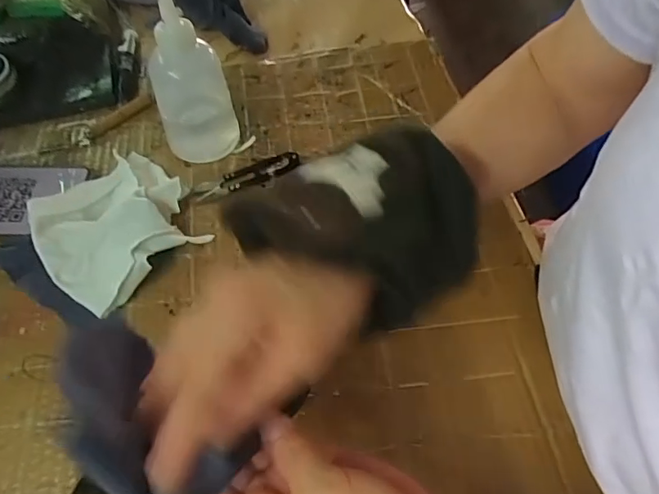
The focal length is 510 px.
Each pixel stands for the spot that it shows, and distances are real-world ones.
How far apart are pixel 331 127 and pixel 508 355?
0.261m

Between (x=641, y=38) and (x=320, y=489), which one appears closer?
(x=320, y=489)

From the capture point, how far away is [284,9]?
2.038 feet

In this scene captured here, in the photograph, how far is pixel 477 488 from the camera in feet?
1.047

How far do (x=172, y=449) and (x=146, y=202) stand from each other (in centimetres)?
23.4

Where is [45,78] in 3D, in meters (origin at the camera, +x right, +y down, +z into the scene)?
(-0.296, -0.176, 0.527)

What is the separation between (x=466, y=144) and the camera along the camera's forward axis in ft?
1.012

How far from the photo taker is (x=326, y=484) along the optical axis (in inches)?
8.72

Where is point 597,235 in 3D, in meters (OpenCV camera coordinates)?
(0.125, -0.005, 0.236)

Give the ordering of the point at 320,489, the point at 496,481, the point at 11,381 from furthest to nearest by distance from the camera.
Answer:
1. the point at 11,381
2. the point at 496,481
3. the point at 320,489

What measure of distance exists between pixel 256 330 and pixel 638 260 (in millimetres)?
165

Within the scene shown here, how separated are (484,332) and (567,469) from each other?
101 millimetres

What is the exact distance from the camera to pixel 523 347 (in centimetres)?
36.8

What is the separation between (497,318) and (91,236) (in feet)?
1.037

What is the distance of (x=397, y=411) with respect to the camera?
34.7cm

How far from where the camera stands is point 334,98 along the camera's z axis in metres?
0.507

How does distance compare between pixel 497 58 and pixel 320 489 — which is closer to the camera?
pixel 320 489

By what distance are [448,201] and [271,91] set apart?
31.1cm

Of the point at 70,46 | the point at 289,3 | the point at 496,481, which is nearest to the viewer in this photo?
the point at 496,481

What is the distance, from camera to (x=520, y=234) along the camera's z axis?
42.2 cm

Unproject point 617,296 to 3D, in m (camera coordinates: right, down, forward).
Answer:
(0.128, 0.022, 0.224)

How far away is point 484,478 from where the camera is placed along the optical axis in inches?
12.68

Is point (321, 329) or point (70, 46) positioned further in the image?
point (70, 46)
